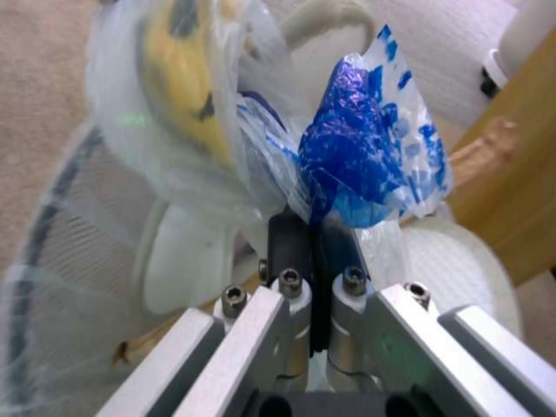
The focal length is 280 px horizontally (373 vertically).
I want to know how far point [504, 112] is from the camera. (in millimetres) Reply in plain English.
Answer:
The z-distance from the camera to point [504, 112] is 412 mm.
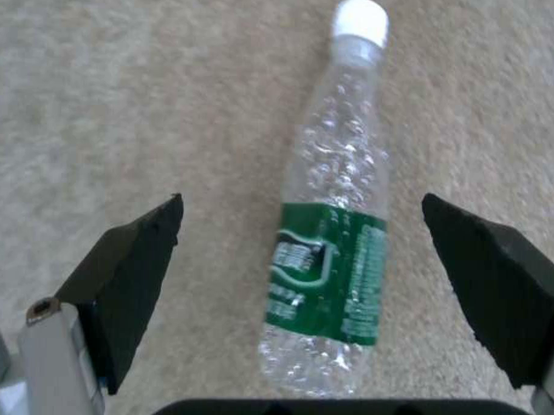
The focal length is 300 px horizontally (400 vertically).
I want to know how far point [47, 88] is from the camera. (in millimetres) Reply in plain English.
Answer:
The z-distance from the camera to point [47, 88] is 202 mm.
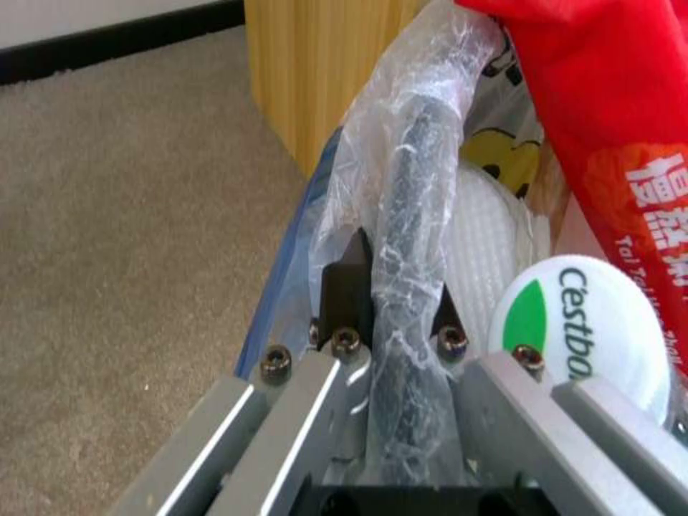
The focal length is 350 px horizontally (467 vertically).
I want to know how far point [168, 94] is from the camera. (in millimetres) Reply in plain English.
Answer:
The z-distance from the camera to point [168, 94] is 700 mm.
